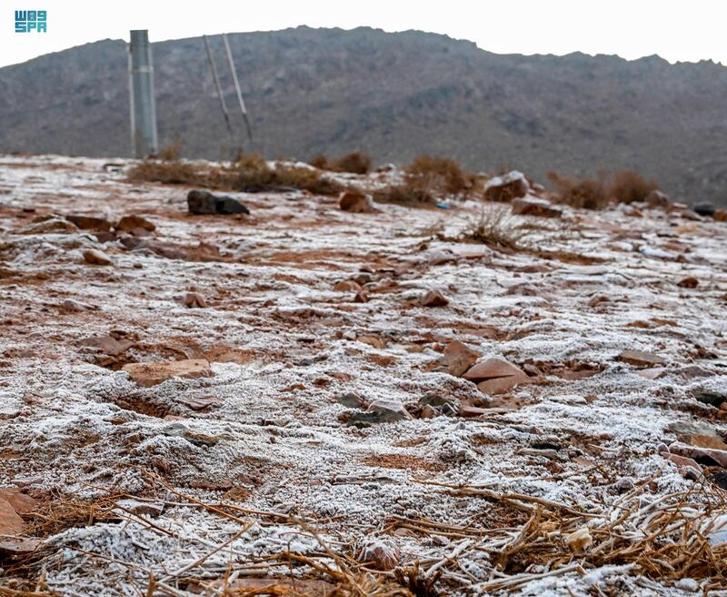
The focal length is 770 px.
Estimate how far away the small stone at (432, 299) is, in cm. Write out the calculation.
Edges: (419, 302), (448, 300)
Actual size ~ 11.6 cm
Apparent size = sqrt((448 - 419)**2 + (302 - 300)**2) = 29 px
Depth = focal length * actual size / apparent size = 770 * 11.6 / 29 = 308.0 cm
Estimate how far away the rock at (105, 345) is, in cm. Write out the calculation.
Edges: (81, 339), (128, 349)
Actual size ~ 14.2 cm
Apparent size = sqrt((128 - 81)**2 + (349 - 339)**2) = 48 px
Depth = focal length * actual size / apparent size = 770 * 14.2 / 48 = 227.8 cm
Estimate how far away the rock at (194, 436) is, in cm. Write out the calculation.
Edges: (165, 426), (217, 444)
Actual size ~ 11.2 cm
Apparent size = sqrt((217 - 165)**2 + (444 - 426)**2) = 55 px
Depth = focal length * actual size / apparent size = 770 * 11.2 / 55 = 156.8 cm
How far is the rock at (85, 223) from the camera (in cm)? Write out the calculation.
Edges: (65, 218), (111, 226)
Actual size ~ 25.5 cm
Apparent size = sqrt((111 - 65)**2 + (226 - 218)**2) = 47 px
Depth = focal length * actual size / apparent size = 770 * 25.5 / 47 = 417.8 cm
